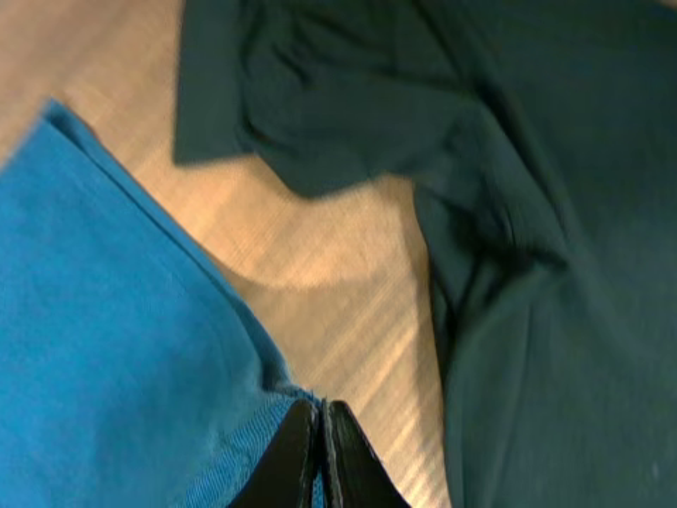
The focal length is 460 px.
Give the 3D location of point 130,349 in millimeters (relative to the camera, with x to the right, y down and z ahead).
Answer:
(-159, 73, 342)

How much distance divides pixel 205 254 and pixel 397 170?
6.26 inches

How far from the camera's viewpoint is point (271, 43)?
0.362 metres

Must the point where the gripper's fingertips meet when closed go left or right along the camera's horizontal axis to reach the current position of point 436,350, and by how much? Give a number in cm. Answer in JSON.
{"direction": "right", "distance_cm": 7.1}

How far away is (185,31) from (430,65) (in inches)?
8.39

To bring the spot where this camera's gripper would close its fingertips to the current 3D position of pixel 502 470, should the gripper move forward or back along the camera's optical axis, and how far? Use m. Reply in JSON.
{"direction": "forward", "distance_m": 0.188}

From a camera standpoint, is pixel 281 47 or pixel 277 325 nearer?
pixel 277 325

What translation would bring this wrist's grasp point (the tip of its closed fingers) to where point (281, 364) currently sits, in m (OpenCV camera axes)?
(-0.036, 0.044, 0.230)

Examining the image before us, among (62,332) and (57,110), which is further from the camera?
(57,110)

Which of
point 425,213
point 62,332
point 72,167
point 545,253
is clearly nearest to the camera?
point 545,253

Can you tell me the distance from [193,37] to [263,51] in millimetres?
74

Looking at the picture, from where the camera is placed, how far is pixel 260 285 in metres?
0.341

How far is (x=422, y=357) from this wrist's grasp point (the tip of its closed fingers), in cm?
23.4

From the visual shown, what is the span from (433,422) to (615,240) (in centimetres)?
17.4

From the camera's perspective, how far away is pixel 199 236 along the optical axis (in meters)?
0.356

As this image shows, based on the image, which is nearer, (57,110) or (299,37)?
(299,37)

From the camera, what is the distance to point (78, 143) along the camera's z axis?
15.24 inches

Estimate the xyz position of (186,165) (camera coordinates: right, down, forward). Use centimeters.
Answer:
(-12.5, -7.2, 37.0)

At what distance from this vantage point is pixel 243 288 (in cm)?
34.3

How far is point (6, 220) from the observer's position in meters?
0.380

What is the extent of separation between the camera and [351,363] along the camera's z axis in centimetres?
32.2

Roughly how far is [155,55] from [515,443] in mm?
417

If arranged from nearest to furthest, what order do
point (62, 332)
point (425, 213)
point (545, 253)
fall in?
point (545, 253)
point (425, 213)
point (62, 332)

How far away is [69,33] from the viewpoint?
41.5 centimetres

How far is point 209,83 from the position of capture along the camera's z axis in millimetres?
371

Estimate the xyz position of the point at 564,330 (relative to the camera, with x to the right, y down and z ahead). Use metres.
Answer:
(0.149, 0.051, 0.308)
